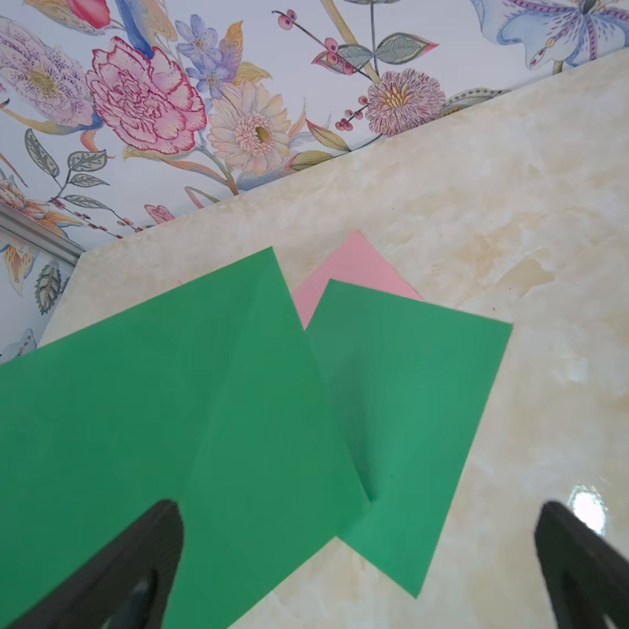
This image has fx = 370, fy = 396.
Q: Is the green paper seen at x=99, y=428 to the gripper's left or to its right?
A: Left.
Q: How far does the camera sit from the green paper?
A: 17.1 cm.
